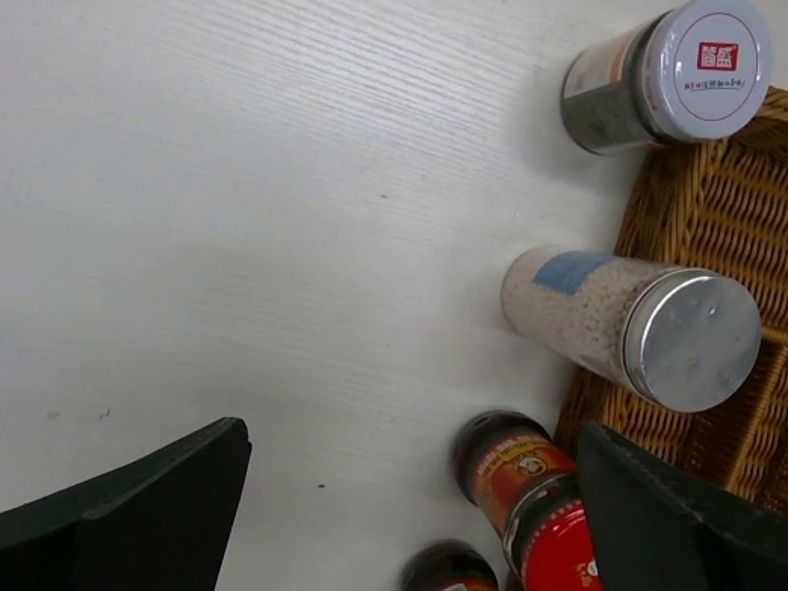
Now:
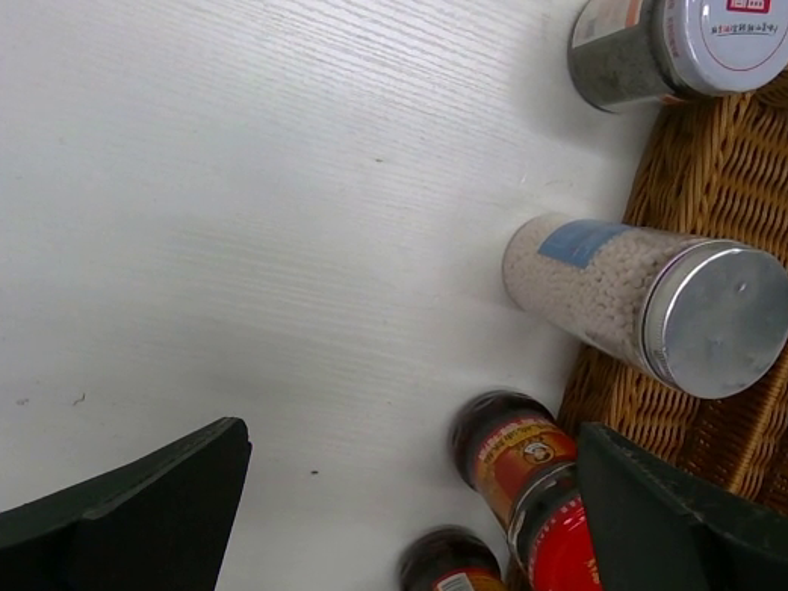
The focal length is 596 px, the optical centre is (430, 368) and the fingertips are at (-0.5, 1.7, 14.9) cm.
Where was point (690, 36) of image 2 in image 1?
[666, 92]
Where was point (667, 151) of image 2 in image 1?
[654, 188]
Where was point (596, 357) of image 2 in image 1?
[589, 379]
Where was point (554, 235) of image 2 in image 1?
[547, 265]
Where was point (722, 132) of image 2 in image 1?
[701, 172]
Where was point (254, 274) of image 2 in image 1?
[266, 299]
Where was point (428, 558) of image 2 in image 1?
[429, 569]
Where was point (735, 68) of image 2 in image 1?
[708, 119]
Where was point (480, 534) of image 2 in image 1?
[479, 548]
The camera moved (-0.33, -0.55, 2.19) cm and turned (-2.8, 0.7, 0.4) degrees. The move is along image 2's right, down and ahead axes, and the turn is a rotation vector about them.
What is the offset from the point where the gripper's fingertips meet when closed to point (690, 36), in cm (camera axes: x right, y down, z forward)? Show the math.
In image 1: (666, 92)
Lens distortion: small
With the camera's turn undone = (666, 92) rotated by (2.8, -0.7, -0.4) degrees = (661, 56)
Parallax in x = 661 - 690 = -29 px
Pixels from centre = 661 - 430 = 231 px
Depth = (focal length · move right - pixels from centre · move ahead) / parallax = (596 · (-0.33) - 231 · 2.19) / (-29) = (-196.68 - 505.89) / (-29) = -702.57 / (-29) = 24.2 cm
Right of the camera ≈ 10.7 cm
Down from the camera ≈ -13.7 cm
From the fingertips = (right, down, depth) - fingertips = (10.7, -13.7, 24.2) - (-0.5, 1.7, 14.9) = (11.2, -15.4, 9.3) cm
Between the fingers? no
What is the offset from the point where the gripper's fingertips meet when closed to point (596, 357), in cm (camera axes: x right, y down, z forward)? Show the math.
In image 1: (589, 379)
Lens distortion: small
With the camera's turn undone = (589, 379) rotated by (2.8, -0.7, -0.4) degrees = (581, 349)
Parallax in x = 581 - 596 = -15 px
Pixels from centre = 581 - 430 = 151 px
Depth = (focal length · move right - pixels from centre · move ahead) / parallax = (596 · (-0.33) - 151 · 2.19) / (-15) = (-196.68 - 330.69) / (-15) = -527.37 / (-15) = 35.2 cm
Right of the camera = (x - centre x) · depth / focal length = (596 - 430) · 35.2 / 596 = 9.8 cm
Down from the camera = (y - centre y) · depth / focal length = (357 - 368) · 35.2 / 596 = -0.6 cm
From the fingertips = (right, down, depth) - fingertips = (9.8, -0.6, 35.2) - (-0.5, 1.7, 14.9) = (10.3, -2.3, 20.3) cm
Between the fingers? no
